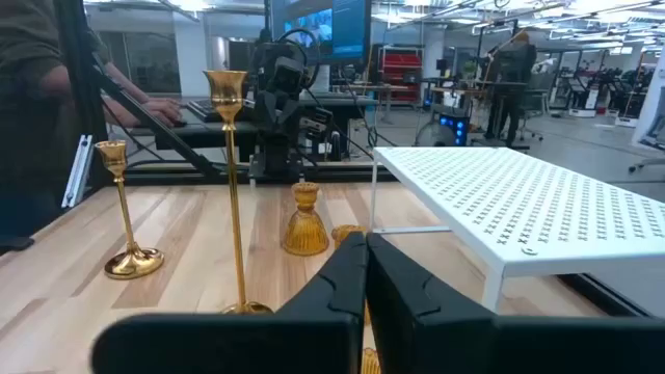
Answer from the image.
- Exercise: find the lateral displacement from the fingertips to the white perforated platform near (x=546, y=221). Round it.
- right: 6 in
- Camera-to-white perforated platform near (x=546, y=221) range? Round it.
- 10 in
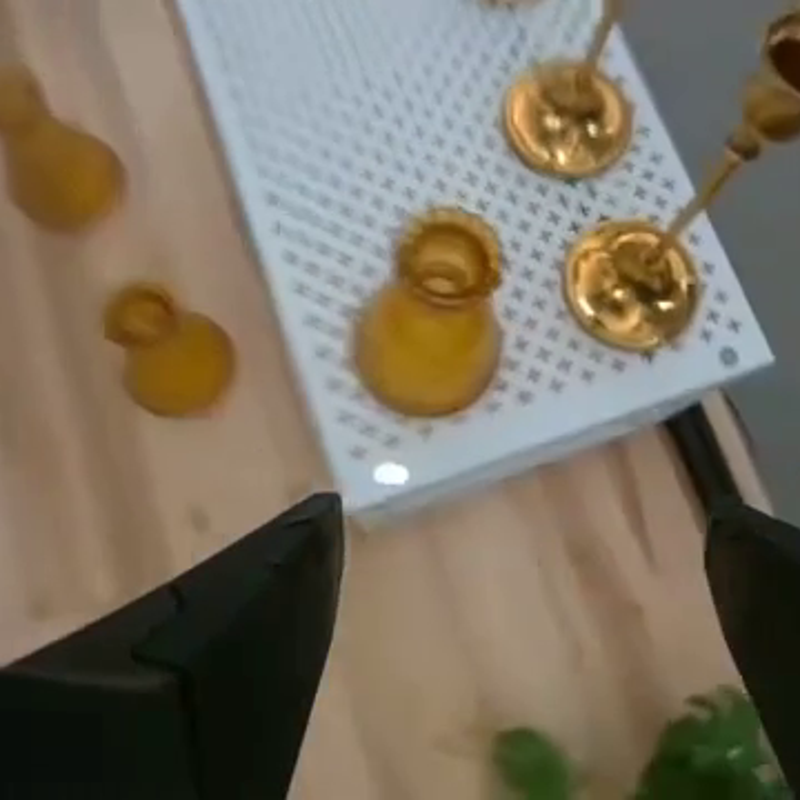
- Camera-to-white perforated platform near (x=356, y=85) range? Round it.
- 14 in
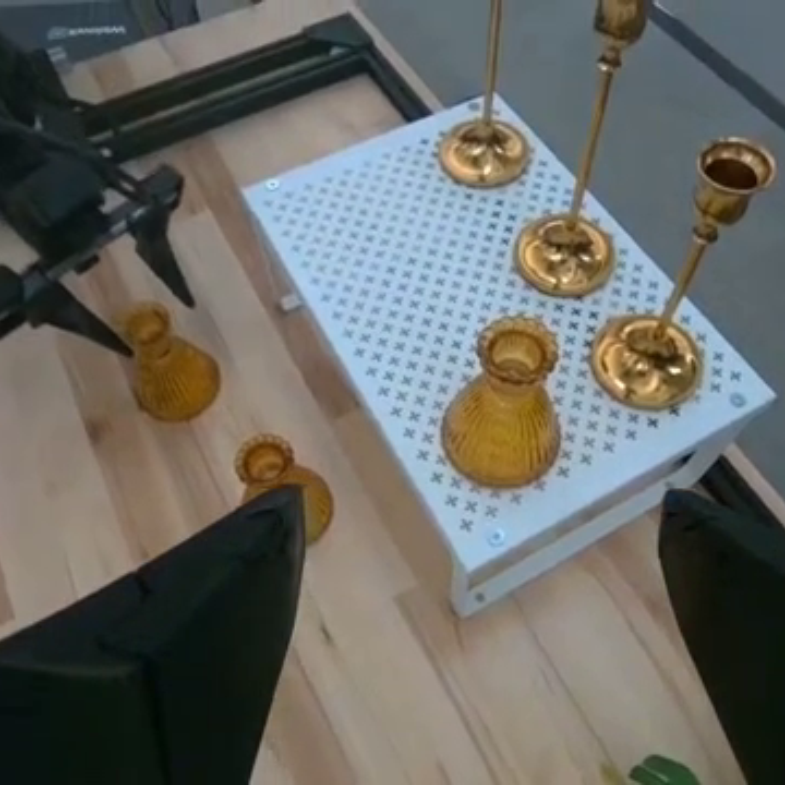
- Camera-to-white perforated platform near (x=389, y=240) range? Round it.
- 19 in
